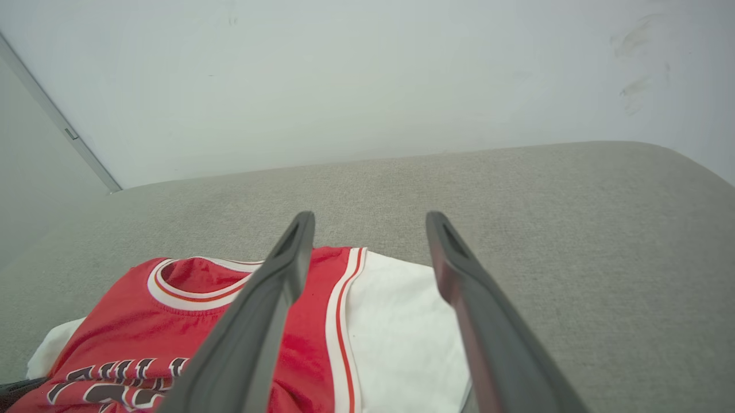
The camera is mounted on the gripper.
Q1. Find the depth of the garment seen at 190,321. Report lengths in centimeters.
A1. 24.1 cm

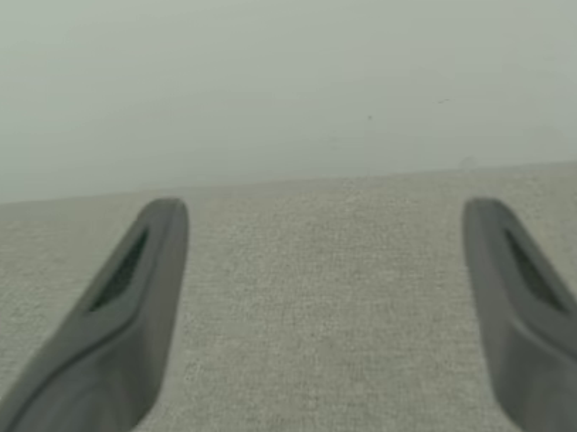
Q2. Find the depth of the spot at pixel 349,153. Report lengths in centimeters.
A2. 68.1 cm

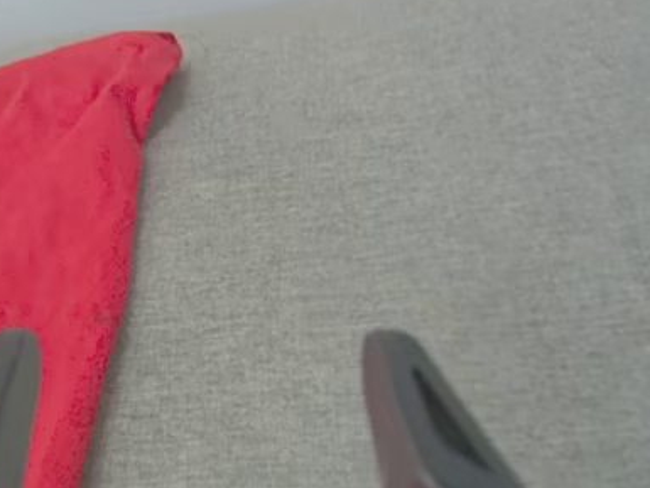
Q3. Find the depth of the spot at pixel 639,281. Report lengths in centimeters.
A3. 23.3 cm

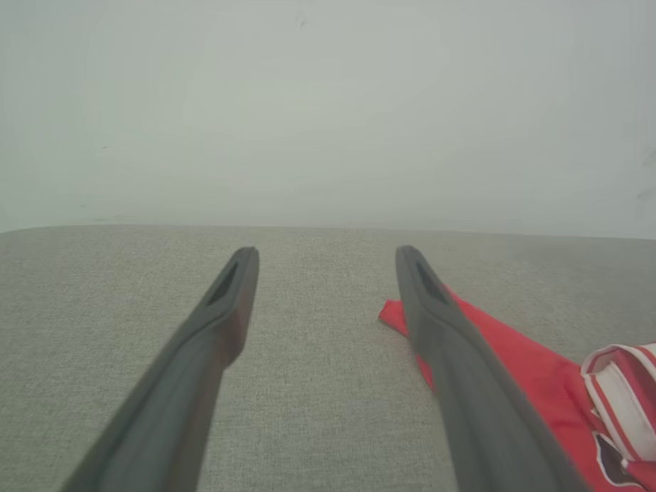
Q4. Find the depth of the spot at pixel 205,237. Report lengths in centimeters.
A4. 42.8 cm

